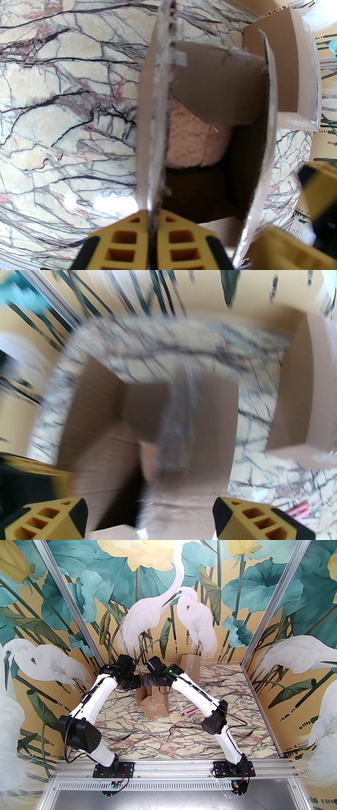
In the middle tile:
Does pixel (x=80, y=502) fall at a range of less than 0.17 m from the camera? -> yep
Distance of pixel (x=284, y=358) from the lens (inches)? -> Looking through the camera, pixel (x=284, y=358) is about 11.4 in away.
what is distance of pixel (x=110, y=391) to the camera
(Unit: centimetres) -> Along the camera's viewing axis, pixel (x=110, y=391) is 18.7 cm out.
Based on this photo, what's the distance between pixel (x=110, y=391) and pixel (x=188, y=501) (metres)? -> The distance from pixel (x=110, y=391) to pixel (x=188, y=501) is 0.137 m.
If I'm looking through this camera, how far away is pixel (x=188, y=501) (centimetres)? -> Pixel (x=188, y=501) appears at a camera distance of 14.2 cm.
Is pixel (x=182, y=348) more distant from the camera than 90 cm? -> nope
